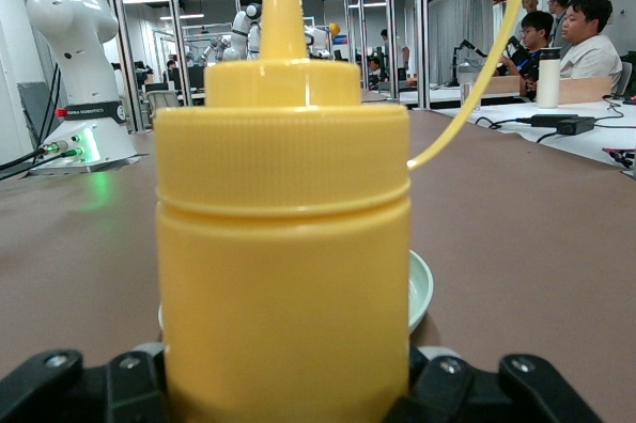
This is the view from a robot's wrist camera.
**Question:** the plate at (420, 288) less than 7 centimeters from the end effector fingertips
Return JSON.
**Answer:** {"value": false}

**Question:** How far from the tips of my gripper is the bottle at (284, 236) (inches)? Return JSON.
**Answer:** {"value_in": 4.0}

